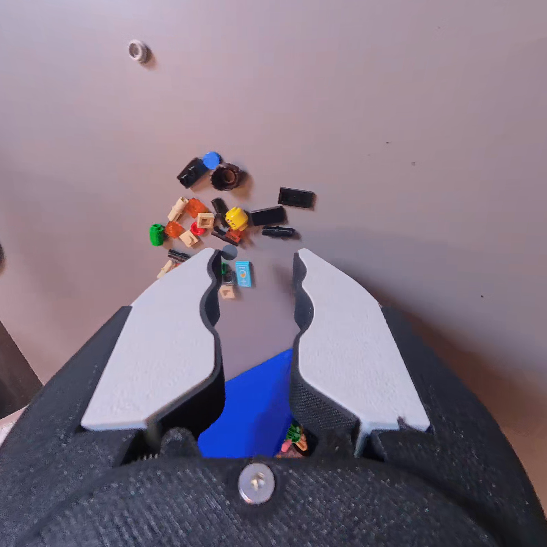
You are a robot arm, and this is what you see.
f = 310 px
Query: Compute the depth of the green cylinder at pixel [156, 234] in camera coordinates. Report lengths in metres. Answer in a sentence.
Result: In this image, the depth of the green cylinder at pixel [156, 234] is roughly 0.168 m.
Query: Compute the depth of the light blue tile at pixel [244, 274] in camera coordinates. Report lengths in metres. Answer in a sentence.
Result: In this image, the depth of the light blue tile at pixel [244, 274] is roughly 0.176 m.
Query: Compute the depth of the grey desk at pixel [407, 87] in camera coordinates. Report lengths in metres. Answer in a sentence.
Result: In this image, the depth of the grey desk at pixel [407, 87] is roughly 0.123 m.
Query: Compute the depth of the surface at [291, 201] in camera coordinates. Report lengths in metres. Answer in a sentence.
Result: In this image, the depth of the surface at [291, 201] is roughly 0.151 m.
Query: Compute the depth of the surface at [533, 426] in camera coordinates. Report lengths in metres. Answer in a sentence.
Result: In this image, the depth of the surface at [533, 426] is roughly 0.203 m.
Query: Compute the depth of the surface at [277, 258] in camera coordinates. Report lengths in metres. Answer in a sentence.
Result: In this image, the depth of the surface at [277, 258] is roughly 0.171 m.
